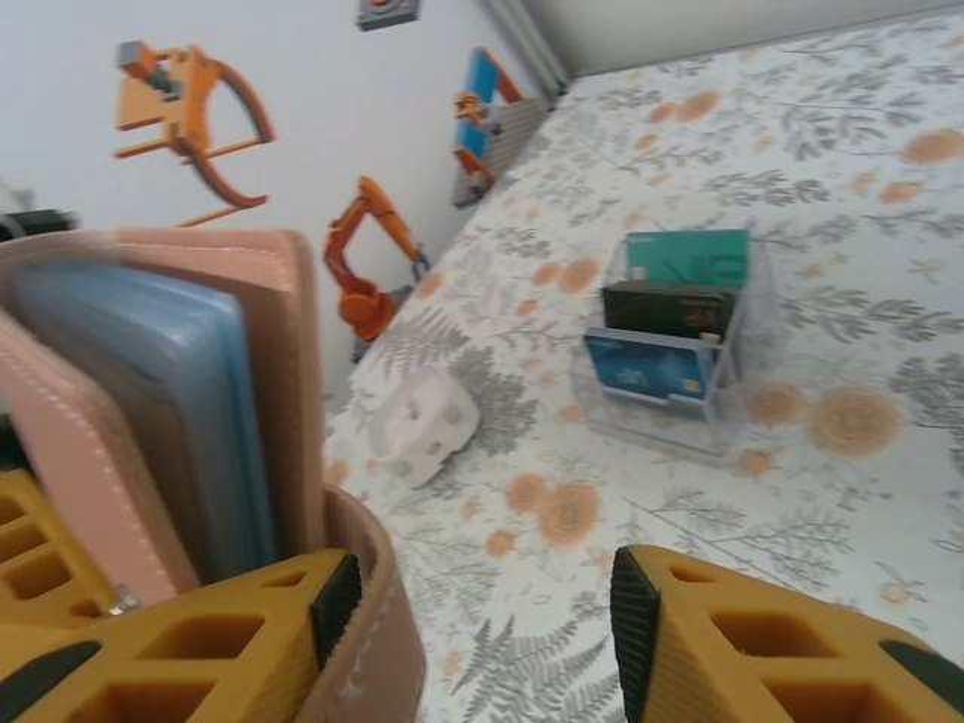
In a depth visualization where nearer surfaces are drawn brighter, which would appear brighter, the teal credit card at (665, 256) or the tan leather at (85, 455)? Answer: the tan leather
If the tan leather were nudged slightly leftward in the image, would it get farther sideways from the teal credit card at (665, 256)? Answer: yes
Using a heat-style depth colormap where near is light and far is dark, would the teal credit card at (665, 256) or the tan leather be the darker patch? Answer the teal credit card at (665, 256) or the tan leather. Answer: the teal credit card
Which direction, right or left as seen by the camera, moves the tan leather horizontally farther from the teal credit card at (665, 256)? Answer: left
